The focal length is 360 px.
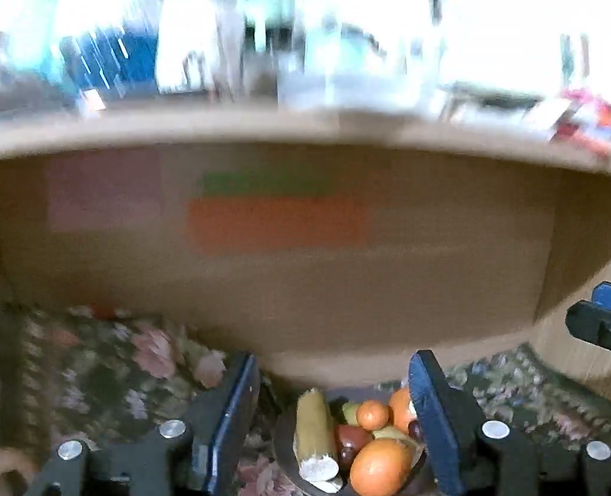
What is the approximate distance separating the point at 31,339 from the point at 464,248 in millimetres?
504

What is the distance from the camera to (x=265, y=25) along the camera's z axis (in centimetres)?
24.2

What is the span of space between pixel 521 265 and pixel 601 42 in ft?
1.231

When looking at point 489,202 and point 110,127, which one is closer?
point 110,127

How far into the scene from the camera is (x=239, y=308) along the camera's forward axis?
423 millimetres

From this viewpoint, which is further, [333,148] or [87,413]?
[333,148]

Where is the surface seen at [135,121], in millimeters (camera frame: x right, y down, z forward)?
(-82, -61, 153)

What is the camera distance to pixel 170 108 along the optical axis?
0.507 feet

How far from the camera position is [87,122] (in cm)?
14.7

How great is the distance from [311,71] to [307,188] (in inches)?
9.34

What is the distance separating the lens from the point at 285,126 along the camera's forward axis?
0.168m

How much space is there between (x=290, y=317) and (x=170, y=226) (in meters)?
0.179

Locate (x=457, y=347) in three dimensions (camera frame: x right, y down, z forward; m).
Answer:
(0.229, 0.151, 0.502)

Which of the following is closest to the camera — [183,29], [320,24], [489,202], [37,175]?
[183,29]

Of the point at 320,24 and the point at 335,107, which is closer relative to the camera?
the point at 335,107

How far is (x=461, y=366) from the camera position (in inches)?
19.86

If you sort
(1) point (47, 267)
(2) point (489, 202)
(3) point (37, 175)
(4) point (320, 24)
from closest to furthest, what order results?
(4) point (320, 24) → (3) point (37, 175) → (1) point (47, 267) → (2) point (489, 202)

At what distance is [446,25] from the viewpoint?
1.058 feet

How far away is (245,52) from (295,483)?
1.169 feet

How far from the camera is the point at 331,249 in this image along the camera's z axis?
42.3 cm

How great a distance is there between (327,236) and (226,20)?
279 mm

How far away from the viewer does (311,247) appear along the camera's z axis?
418 millimetres

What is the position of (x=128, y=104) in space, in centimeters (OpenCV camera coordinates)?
(-8.8, -7.1, 15.4)
